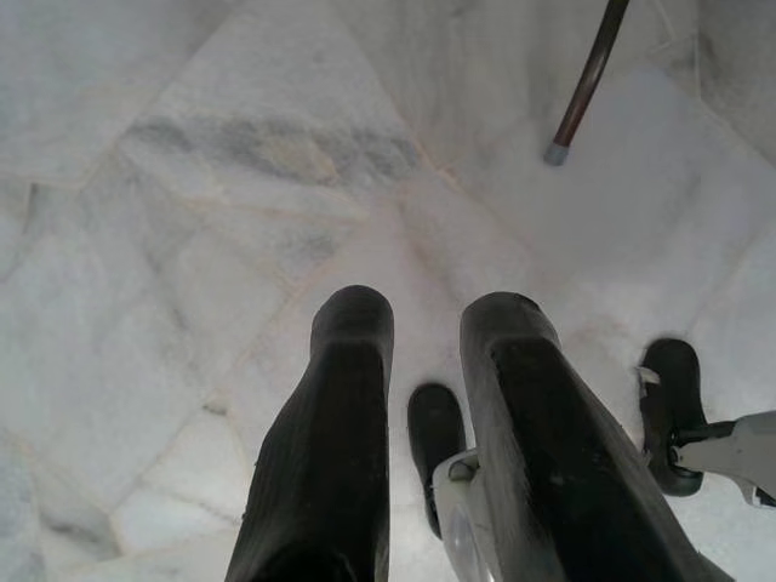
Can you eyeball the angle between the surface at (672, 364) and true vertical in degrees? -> 55 deg
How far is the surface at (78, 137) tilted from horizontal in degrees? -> 0 deg
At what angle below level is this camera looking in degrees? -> 88 deg
